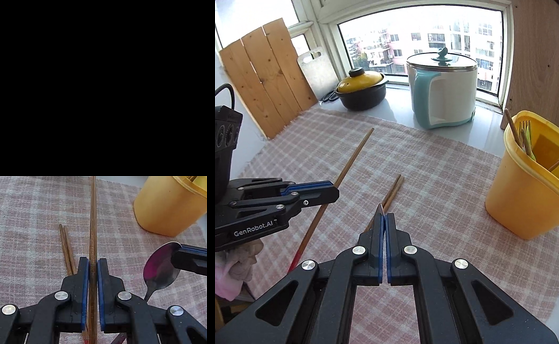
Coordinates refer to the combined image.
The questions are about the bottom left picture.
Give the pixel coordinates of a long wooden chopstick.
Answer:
(92, 216)

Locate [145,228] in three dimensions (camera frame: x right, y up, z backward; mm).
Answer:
(85, 60, -326)

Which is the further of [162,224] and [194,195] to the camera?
[162,224]

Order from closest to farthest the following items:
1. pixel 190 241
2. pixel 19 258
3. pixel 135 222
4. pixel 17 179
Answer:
pixel 19 258 < pixel 17 179 < pixel 135 222 < pixel 190 241

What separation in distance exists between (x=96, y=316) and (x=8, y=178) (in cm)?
28.1

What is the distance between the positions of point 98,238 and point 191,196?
0.556 feet

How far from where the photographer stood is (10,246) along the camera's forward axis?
0.683ft

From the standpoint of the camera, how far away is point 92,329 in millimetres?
119

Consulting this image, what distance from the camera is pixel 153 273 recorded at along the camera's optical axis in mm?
157

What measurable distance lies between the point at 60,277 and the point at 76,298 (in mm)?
147

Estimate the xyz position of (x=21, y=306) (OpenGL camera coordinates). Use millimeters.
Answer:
(-98, -63, -186)

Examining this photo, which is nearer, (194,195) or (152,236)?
(194,195)

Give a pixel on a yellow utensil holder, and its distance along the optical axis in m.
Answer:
[176, 195], 0.236 m

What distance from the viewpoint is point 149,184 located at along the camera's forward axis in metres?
0.28

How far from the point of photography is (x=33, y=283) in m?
0.20

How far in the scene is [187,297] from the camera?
29.9cm

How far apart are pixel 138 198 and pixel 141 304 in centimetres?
29.1

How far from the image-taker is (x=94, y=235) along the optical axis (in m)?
0.14

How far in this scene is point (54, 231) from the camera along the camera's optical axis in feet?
0.81

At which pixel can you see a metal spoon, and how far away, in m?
(159, 270), 0.153 m
